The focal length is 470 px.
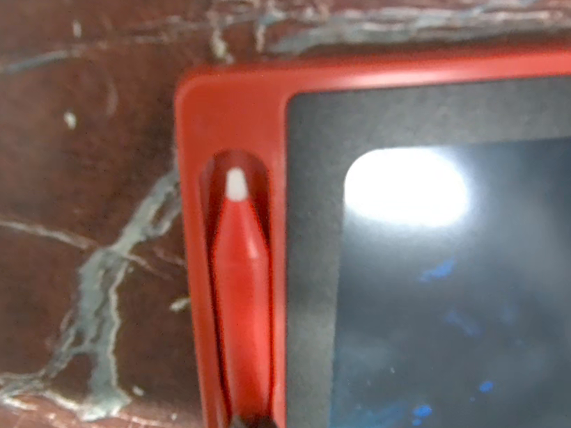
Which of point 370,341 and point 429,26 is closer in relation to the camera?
point 429,26

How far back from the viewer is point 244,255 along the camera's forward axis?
73 millimetres

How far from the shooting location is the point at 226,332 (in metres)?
0.081

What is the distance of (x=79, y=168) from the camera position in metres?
0.067

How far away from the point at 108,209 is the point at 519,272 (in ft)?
0.231

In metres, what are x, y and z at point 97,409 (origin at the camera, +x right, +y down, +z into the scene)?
(-0.038, 0.037, 0.095)

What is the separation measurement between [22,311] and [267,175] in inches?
1.94

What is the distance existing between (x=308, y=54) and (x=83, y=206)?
0.132 feet

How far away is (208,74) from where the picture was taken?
0.059 m

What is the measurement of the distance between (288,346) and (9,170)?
0.054m

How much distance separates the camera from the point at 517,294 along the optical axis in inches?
3.51

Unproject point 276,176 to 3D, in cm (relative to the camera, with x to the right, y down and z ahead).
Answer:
(-0.2, -0.5, 6.8)

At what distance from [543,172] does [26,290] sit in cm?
8.5

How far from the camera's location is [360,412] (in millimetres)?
101

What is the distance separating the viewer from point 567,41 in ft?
0.221

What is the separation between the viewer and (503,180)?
0.245 ft

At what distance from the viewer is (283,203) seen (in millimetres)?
71

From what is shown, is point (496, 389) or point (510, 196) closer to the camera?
point (510, 196)

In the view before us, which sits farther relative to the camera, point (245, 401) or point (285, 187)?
point (245, 401)

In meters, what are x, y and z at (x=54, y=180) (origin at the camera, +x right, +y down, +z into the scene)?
(-0.035, -0.005, 0.067)
